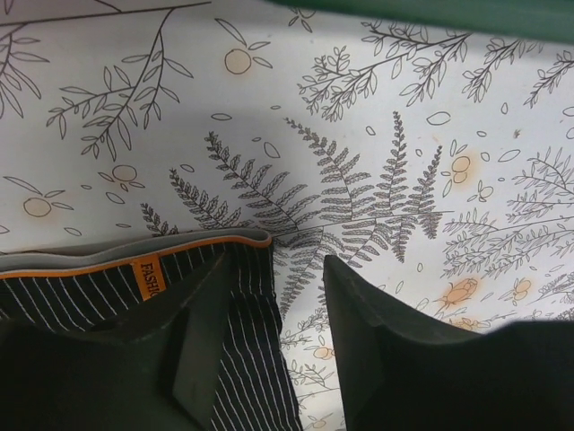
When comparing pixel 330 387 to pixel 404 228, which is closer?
pixel 404 228

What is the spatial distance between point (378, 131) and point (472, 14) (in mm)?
50

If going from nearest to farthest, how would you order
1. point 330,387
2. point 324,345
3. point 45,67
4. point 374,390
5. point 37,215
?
point 374,390 < point 45,67 < point 37,215 < point 324,345 < point 330,387

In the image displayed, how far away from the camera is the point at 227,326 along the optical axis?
0.172 metres

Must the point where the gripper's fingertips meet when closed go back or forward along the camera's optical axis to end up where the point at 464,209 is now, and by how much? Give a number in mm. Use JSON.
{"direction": "forward", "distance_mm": 20}

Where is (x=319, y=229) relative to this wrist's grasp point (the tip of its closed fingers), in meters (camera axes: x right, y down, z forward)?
(0.019, -0.013, 0.007)

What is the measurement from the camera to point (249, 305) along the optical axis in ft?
0.556

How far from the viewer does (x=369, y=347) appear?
76 mm

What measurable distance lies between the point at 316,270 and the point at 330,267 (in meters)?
0.037

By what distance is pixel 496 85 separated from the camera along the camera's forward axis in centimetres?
13.9

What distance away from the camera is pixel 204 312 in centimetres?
9.9

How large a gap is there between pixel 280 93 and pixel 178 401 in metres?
0.099

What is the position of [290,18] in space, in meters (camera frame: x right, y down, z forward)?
(0.003, -0.064, 0.112)

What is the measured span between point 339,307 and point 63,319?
11.8 cm

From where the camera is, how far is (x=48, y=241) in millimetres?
133

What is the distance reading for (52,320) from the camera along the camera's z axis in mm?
147

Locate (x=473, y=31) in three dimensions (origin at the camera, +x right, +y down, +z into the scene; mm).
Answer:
(70, -68, 126)

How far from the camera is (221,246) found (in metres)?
0.144

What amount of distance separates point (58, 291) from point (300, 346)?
0.121 m

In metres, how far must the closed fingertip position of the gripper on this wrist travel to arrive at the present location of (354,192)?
0.044

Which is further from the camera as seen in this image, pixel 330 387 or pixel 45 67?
pixel 330 387

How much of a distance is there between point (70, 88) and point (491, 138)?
0.535ft

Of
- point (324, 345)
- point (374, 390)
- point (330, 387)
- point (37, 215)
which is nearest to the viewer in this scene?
point (374, 390)

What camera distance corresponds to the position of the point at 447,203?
0.165 m

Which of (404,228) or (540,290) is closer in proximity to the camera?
(404,228)

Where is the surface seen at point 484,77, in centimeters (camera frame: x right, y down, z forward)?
(8.0, -5.5, 13.6)

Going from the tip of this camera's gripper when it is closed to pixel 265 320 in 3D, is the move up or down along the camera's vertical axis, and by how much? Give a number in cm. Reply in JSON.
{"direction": "down", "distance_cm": 3.3}
